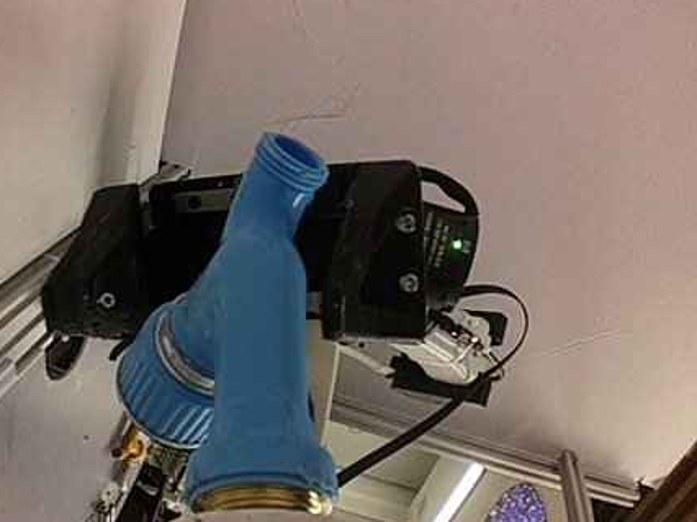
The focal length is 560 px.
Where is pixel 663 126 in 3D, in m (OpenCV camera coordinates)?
(0.411, -0.175, 0.635)

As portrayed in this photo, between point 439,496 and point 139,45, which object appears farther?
point 439,496

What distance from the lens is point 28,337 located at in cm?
45.4

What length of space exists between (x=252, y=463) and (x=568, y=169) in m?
0.681

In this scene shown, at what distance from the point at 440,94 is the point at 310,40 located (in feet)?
0.565

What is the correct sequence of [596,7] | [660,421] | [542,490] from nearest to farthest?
[596,7] < [660,421] < [542,490]

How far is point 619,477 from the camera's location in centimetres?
87.1

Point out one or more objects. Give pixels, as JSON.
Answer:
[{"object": "brass ring", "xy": [260, 495]}]

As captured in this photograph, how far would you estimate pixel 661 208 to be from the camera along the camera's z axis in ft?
2.221

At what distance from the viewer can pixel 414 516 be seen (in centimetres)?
553.8

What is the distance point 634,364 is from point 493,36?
517 millimetres

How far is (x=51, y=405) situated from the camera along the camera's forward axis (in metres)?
0.538

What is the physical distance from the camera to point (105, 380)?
0.696 meters

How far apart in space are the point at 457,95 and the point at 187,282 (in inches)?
20.40

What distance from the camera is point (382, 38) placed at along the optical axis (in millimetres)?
642

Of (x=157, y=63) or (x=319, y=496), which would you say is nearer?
(x=319, y=496)

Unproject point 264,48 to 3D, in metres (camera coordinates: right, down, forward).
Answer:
(-0.099, -0.267, 0.658)

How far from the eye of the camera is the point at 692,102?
2.013 feet
